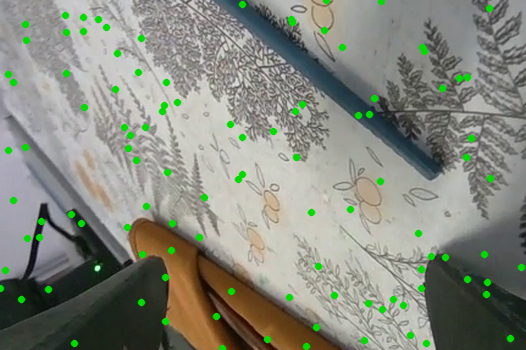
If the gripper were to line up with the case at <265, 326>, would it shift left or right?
The answer is left.

